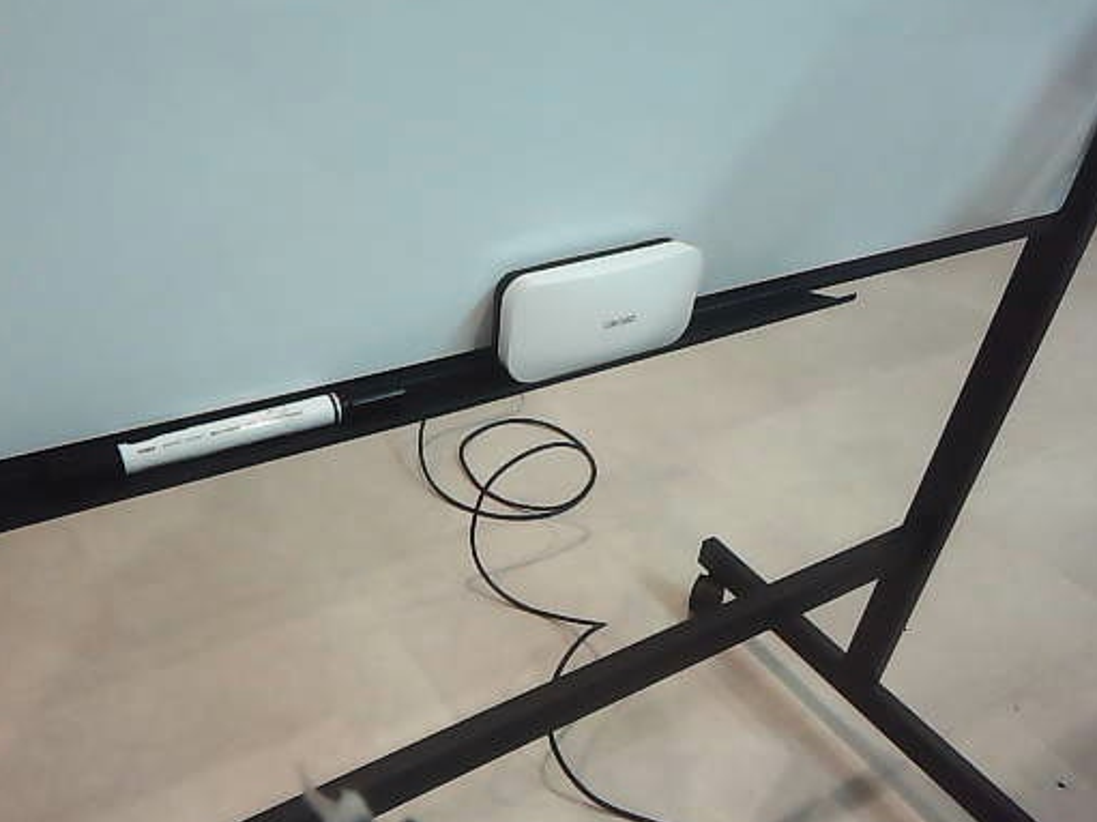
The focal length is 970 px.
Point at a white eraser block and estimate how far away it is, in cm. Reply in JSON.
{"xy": [597, 310], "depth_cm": 53.3}
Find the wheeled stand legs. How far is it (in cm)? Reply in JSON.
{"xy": [885, 702], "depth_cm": 110.3}
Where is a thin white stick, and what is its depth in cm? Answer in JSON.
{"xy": [228, 430], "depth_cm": 47.0}
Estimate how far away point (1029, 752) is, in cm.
119.5
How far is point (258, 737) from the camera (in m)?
1.153
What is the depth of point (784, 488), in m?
1.600
